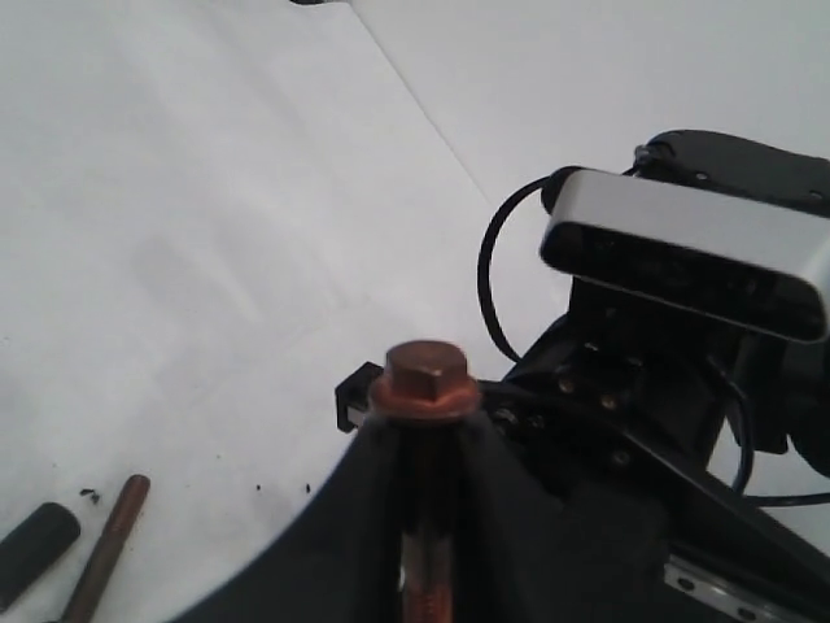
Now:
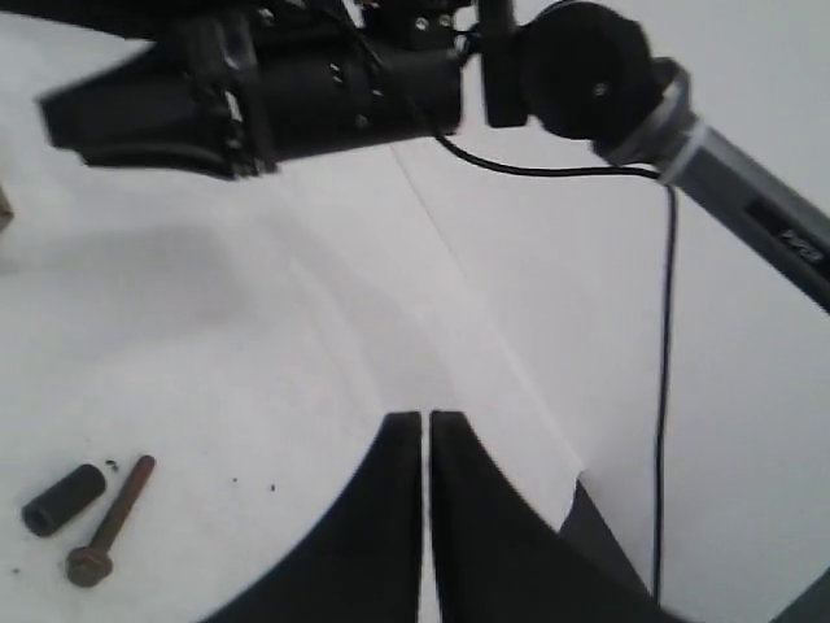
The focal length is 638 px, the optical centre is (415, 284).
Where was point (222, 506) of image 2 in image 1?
[244, 525]
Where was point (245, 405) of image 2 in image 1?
[260, 390]
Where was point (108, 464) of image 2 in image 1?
[83, 494]
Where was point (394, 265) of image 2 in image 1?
[416, 203]
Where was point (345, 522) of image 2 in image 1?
on the gripper
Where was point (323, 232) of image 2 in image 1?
[330, 171]
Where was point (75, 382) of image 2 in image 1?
[26, 389]
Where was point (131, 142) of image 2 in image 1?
moved
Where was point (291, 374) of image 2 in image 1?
[312, 344]
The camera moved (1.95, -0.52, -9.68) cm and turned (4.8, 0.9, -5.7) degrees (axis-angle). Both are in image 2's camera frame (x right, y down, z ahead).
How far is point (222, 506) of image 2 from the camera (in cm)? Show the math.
In image 1: (244, 525)
Lens distortion: small
Without the rotation = (244, 525) rotated by (-4.8, -0.9, 5.7) degrees = (200, 570)
Disparity in y = 570 - 506 = 64 px
Pixels from centre = 570 - 284 = 286 px
Depth = (focal length × move down - pixels from centre × move ahead) / disparity = (638 × (-0.52) - 286 × (-9.68)) / 64 = (-331.76 - (-2768.48)) / 64 = 2436.72 / 64 = 38.1 cm
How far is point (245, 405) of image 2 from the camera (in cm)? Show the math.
In image 1: (260, 390)
Lens distortion: small
Without the rotation = (260, 390) rotated by (-4.8, -0.9, 5.7) degrees = (234, 429)
Disparity in y = 429 - 405 = 24 px
Pixels from centre = 429 - 284 = 145 px
Depth = (focal length × move down - pixels from centre × move ahead) / disparity = (638 × (-0.52) - 145 × (-9.68)) / 24 = (-331.76 - (-1403.6)) / 24 = 1071.84 / 24 = 44.7 cm
